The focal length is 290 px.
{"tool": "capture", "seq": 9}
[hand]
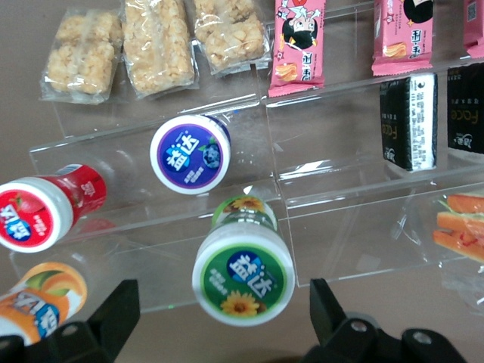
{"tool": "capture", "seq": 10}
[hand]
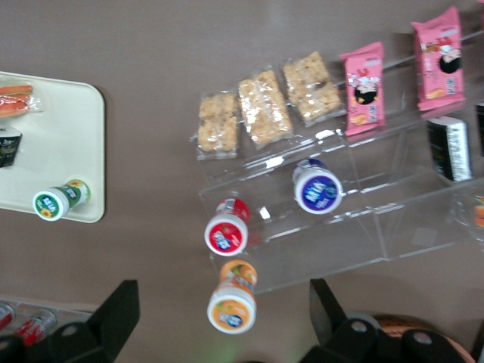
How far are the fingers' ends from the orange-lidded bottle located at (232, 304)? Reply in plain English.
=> From the end effector fingertips to the orange-lidded bottle located at (232, 304) it is 7.8 in.
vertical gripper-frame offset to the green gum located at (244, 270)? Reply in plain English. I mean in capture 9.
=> The gripper-frame vertical offset from the gripper line to the green gum located at (244, 270) comes out to 0.3 in up.
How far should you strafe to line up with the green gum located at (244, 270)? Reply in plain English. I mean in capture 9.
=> The arm's lateral step to align the jaws with the green gum located at (244, 270) is 0.4 in right.
